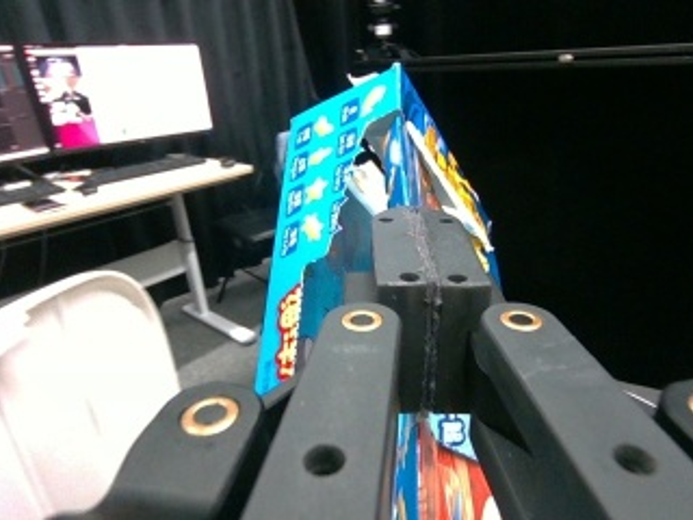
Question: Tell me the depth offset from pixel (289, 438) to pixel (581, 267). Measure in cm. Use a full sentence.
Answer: The distance from the camera to pixel (581, 267) exceeds that to pixel (289, 438) by 115 cm.

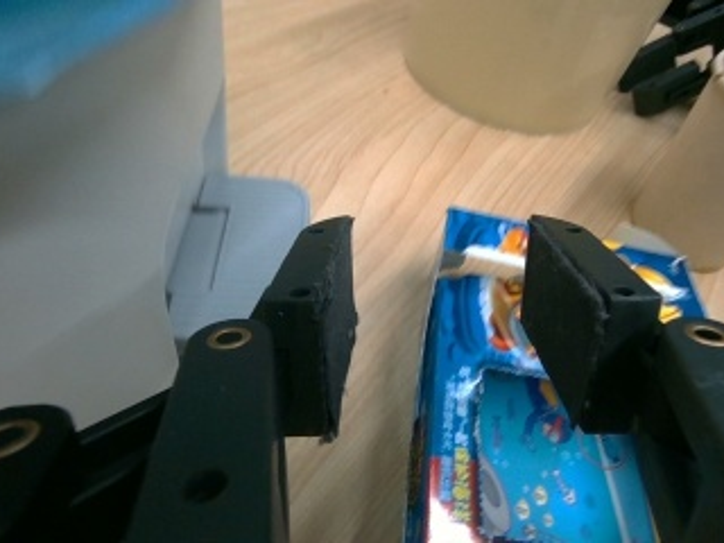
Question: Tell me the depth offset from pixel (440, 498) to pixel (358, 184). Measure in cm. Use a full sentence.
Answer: The distance from the camera to pixel (358, 184) exceeds that to pixel (440, 498) by 12 cm.

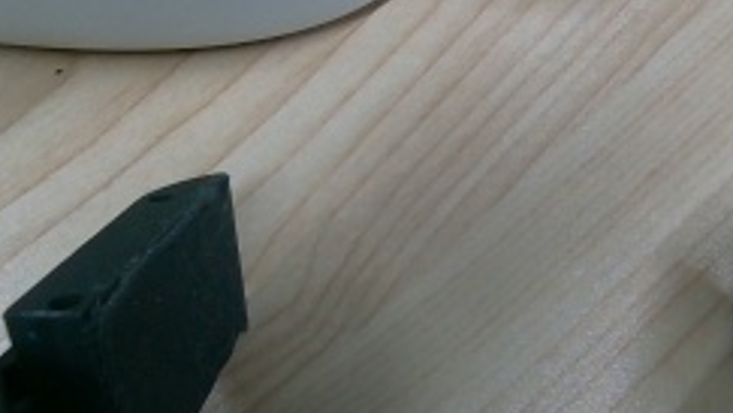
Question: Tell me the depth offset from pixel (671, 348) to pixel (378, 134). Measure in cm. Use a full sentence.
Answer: The distance from the camera to pixel (378, 134) exceeds that to pixel (671, 348) by 2 cm.

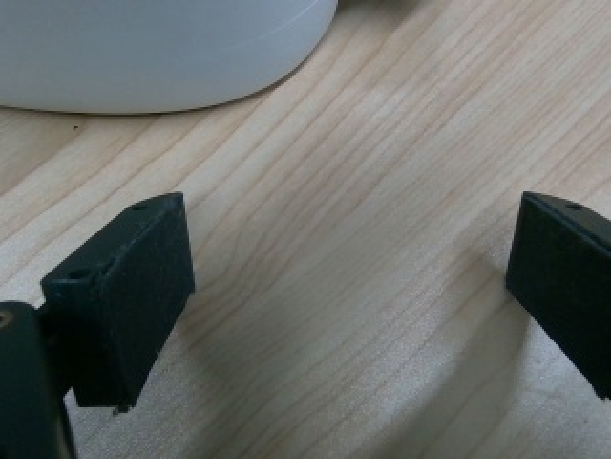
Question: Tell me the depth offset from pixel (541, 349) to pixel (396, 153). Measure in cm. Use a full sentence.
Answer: The distance from the camera to pixel (396, 153) exceeds that to pixel (541, 349) by 2 cm.

